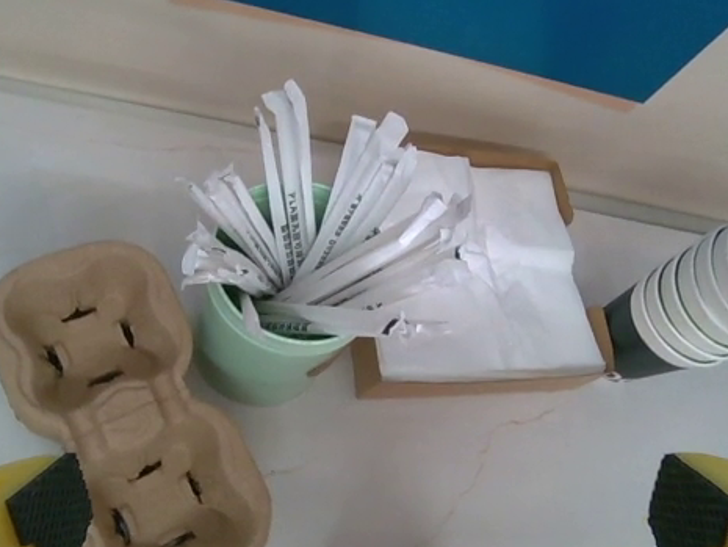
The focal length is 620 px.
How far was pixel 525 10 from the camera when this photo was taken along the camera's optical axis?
45.5 cm

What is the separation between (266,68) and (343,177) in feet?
0.673

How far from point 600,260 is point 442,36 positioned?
0.290 m

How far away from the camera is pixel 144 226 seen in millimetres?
494

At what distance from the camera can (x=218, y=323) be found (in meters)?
0.361

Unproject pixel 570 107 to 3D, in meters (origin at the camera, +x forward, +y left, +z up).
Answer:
(0.553, -0.187, 0.150)

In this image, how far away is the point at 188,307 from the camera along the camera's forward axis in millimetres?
445

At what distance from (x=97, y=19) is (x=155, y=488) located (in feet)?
1.143

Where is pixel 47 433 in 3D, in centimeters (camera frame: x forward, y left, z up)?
(33.7, 17.4, -8.8)

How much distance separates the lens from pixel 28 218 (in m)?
0.467

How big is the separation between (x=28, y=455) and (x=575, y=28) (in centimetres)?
49.8

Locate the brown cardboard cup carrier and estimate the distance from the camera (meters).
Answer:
[121,430], 0.344 meters

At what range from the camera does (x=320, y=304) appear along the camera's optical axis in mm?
378

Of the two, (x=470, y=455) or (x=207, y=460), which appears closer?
(x=207, y=460)

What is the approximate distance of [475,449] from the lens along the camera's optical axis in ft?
1.658

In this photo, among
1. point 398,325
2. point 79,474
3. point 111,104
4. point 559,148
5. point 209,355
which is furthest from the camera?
point 559,148

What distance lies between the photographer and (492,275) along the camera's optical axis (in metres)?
0.528

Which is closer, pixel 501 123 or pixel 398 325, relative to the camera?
pixel 398 325
